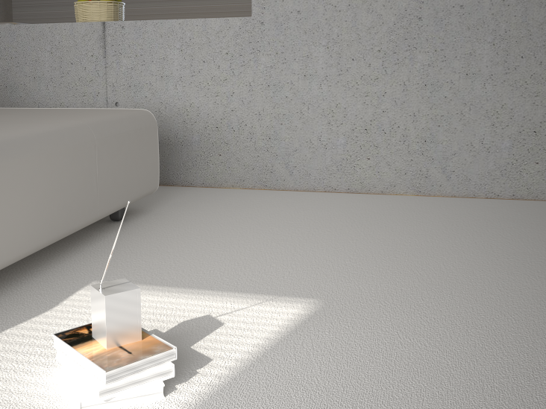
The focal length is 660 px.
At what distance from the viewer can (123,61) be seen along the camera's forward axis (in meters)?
3.94

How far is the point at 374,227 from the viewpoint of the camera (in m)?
3.04

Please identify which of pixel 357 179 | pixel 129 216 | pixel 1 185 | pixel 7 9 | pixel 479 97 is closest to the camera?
pixel 1 185

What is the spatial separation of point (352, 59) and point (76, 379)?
2.58 metres

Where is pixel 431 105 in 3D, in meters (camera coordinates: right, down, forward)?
(0.86, -0.54, 3.61)

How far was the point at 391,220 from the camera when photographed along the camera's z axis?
10.4 ft

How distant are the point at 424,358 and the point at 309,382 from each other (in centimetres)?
32

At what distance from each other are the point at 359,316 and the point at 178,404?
0.70m

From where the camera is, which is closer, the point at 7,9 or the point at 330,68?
the point at 330,68

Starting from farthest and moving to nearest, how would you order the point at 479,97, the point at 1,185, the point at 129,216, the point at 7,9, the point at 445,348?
the point at 7,9 > the point at 479,97 > the point at 129,216 > the point at 1,185 > the point at 445,348

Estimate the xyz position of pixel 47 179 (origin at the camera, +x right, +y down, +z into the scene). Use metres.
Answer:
(-0.81, -0.09, 2.34)

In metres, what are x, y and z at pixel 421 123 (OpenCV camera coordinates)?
(0.81, -0.45, 3.65)

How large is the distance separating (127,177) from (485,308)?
1.65 meters

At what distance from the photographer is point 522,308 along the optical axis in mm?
2093

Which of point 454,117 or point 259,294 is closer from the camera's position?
point 259,294

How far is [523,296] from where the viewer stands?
2.19 m

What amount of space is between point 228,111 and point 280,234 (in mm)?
1193

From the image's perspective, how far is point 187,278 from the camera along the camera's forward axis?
92.2 inches

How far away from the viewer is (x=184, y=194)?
12.4 ft

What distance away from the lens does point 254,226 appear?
3065 mm

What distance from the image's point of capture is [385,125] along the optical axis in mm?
3689

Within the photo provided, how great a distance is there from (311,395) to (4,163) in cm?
122
